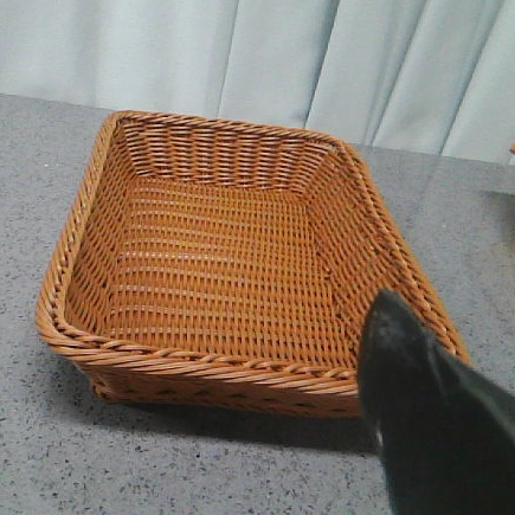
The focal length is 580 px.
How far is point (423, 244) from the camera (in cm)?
56.8
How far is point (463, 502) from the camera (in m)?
0.076
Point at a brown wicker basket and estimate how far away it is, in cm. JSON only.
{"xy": [223, 251], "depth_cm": 48.4}
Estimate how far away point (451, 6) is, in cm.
67.9
